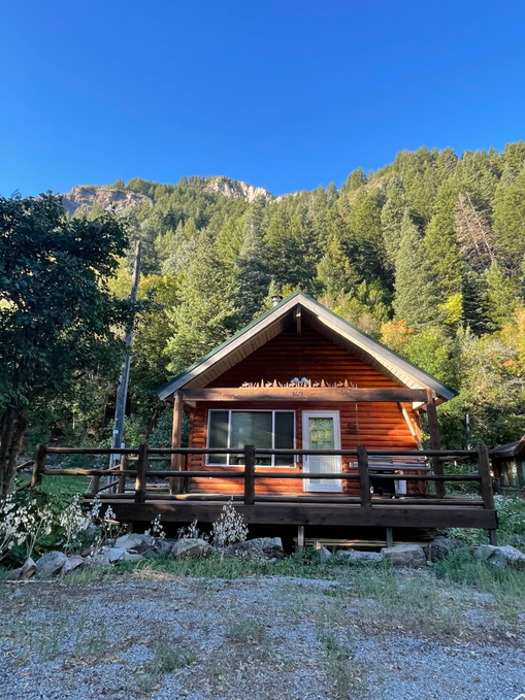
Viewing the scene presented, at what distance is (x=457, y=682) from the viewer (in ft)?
10.8

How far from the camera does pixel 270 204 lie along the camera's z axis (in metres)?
73.4

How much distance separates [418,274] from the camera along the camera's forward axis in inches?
1651

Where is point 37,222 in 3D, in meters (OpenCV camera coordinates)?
(-3.52, -2.00, 6.94)

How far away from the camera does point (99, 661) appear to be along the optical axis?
3350 mm

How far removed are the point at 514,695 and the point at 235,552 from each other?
14.4 feet

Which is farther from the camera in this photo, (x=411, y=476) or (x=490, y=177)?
(x=490, y=177)

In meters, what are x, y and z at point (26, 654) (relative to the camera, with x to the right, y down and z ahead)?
(-1.79, 2.30, 3.41)

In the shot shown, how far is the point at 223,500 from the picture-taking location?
27.5 ft

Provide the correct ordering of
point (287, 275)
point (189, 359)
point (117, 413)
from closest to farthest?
point (117, 413) → point (189, 359) → point (287, 275)

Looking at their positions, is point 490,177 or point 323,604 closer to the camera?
point 323,604

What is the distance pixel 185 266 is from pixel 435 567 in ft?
122

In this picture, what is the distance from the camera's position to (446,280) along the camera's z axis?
42.3 metres

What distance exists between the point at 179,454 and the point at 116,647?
4.68m

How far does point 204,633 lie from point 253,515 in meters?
3.66

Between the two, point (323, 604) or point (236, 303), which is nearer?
point (323, 604)

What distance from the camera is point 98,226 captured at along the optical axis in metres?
7.65

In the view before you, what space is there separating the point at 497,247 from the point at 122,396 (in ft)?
151

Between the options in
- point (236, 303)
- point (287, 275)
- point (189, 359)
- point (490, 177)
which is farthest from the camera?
point (490, 177)

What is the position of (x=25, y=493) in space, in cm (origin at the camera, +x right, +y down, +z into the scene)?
(-355, 214, 672)

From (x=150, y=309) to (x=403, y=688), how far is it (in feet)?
23.7

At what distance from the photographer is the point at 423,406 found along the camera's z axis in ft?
36.9

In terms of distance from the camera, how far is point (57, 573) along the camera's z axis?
570 centimetres
